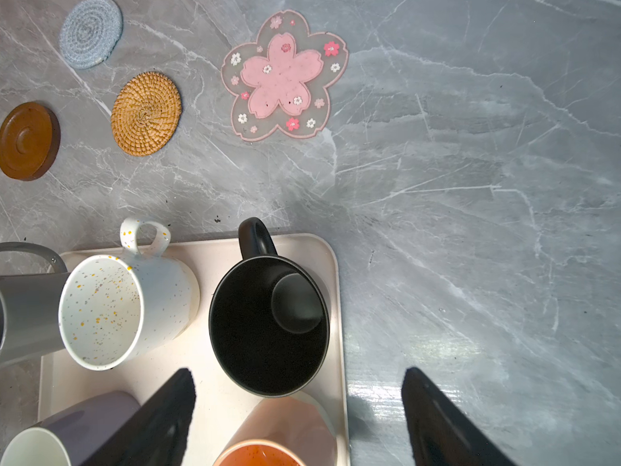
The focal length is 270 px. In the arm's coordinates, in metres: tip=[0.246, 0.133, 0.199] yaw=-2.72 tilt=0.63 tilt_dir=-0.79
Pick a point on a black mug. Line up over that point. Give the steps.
Black mug: pixel (268, 324)
Going straight down, the gripper lands at: (327, 326)
Offset right in the image ≈ -0.069 m
Offset up in the image ≈ -0.017 m
Image right, in the arm's axes = (cos(yaw), sin(yaw)) = (cos(-2.72), sin(-2.72)) = (-0.912, -0.409)
Image up, in the arm's axes = (-sin(yaw), cos(yaw)) = (0.409, -0.912)
Move = offset right × image right + offset up × image up = -0.069 × (-0.912, -0.409) + (-0.017) × (0.409, -0.912) = (0.056, 0.044) m
New position = tip + move = (0.246, 0.133) + (0.056, 0.044) = (0.302, 0.177) m
Distance to move = √(0.056² + 0.044²) = 0.071 m
Lined up before the move (within 0.02 m)? 0.071 ≥ 0.02, so no
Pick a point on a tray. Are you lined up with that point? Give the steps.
Tray: pixel (304, 243)
Going straight down, the gripper lands at: (327, 326)
Offset right in the image ≈ -0.036 m
Offset up in the image ≈ 0.058 m
Image right, in the arm's axes = (cos(yaw), sin(yaw)) = (cos(-2.72), sin(-2.72)) = (-0.912, -0.409)
Image up, in the arm's axes = (-sin(yaw), cos(yaw)) = (0.409, -0.912)
Move = offset right × image right + offset up × image up = -0.036 × (-0.912, -0.409) + 0.058 × (0.409, -0.912) = (0.057, -0.038) m
New position = tip + move = (0.246, 0.133) + (0.057, -0.038) = (0.303, 0.095) m
Distance to move = √(0.057² + (-0.038)²) = 0.069 m
Lined up (within 0.02 m)? 0.069 ≥ 0.02, so no
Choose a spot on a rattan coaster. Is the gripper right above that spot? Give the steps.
Rattan coaster: pixel (146, 113)
Going straight down, the gripper lands at: (327, 326)
Offset right in the image ≈ -0.247 m
Offset up in the image ≈ 0.224 m
Image right, in the arm's axes = (cos(yaw), sin(yaw)) = (cos(-2.72), sin(-2.72)) = (-0.912, -0.409)
Image up, in the arm's axes = (-sin(yaw), cos(yaw)) = (0.409, -0.912)
Move = offset right × image right + offset up × image up = -0.247 × (-0.912, -0.409) + 0.224 × (0.409, -0.912) = (0.317, -0.103) m
New position = tip + move = (0.246, 0.133) + (0.317, -0.103) = (0.563, 0.030) m
Distance to move = √(0.317² + (-0.103)²) = 0.333 m
Lined up (within 0.02 m)? 0.333 ≥ 0.02, so no
